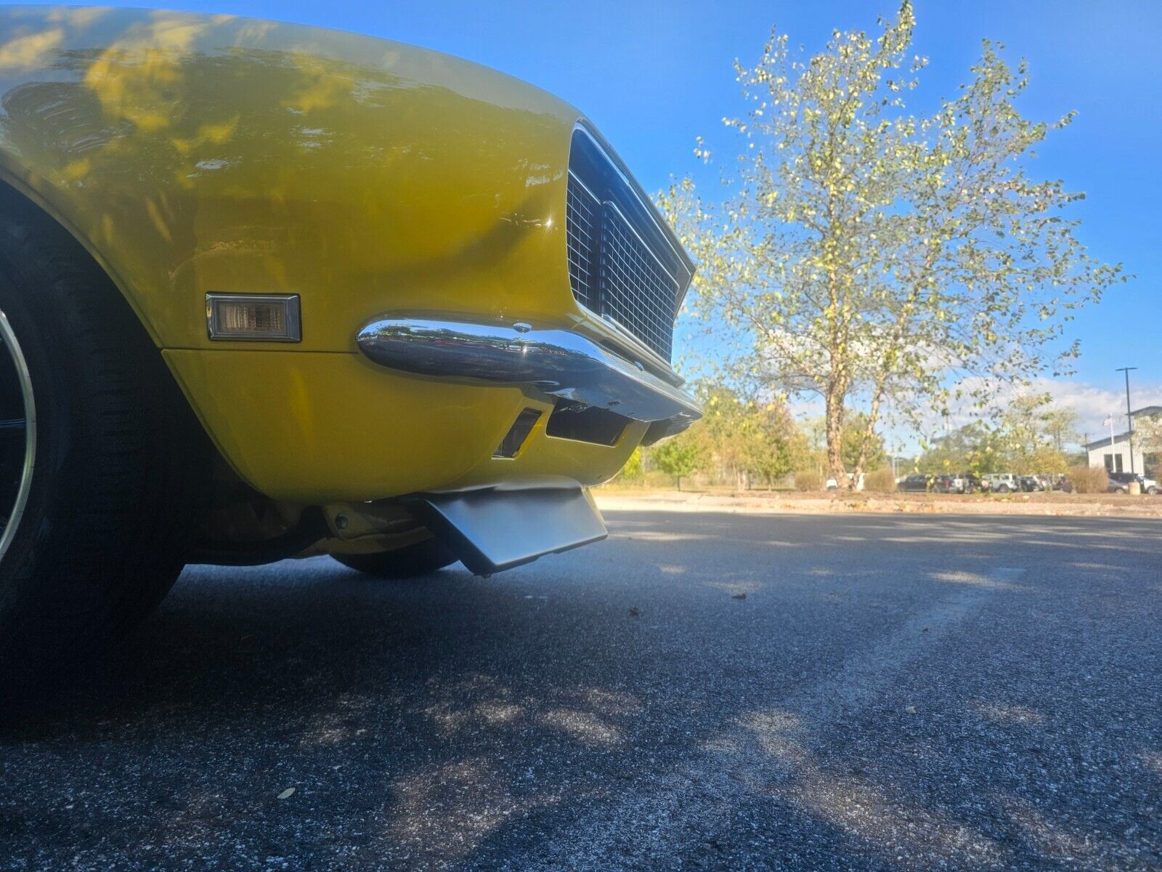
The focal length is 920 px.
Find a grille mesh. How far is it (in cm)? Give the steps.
Pixel: (617, 271)
Edges: (569, 180), (668, 360)
Span in the image = √((668 − 569)² + (360 − 180)²) = 205 px
Physical span ≈ 33.1 cm
Depth = focal length × physical span ÷ span in the image = 920 × 33.1 ÷ 205 = 148.5 cm
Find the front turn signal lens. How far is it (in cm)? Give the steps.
Pixel: (253, 317)
Edges: (206, 315), (301, 320)
Span in the image = √((301 − 206)² + (320 − 315)²) = 95 px
Physical span ≈ 11.3 cm
Depth = focal length × physical span ÷ span in the image = 920 × 11.3 ÷ 95 = 109.4 cm
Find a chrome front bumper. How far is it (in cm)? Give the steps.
Pixel: (529, 366)
Edges: (364, 327), (701, 410)
Span in the image = √((701 − 364)² + (410 − 327)²) = 347 px
Physical span ≈ 43.3 cm
Depth = focal length × physical span ÷ span in the image = 920 × 43.3 ÷ 347 = 114.8 cm
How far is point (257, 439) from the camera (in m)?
1.114
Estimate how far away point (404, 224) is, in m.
1.095
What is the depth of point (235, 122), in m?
1.091
